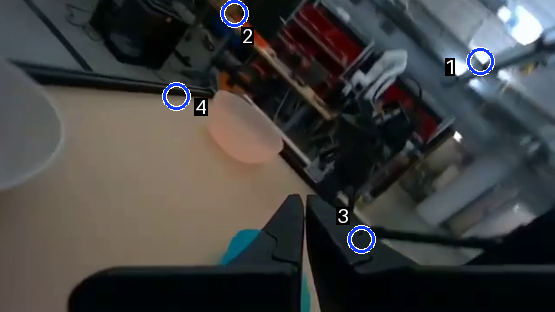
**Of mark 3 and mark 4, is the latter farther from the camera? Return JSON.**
{"estimate": true}

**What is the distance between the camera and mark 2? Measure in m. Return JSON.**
{"estimate_m": 3.19}

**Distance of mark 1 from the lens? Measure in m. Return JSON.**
{"estimate_m": 3.32}

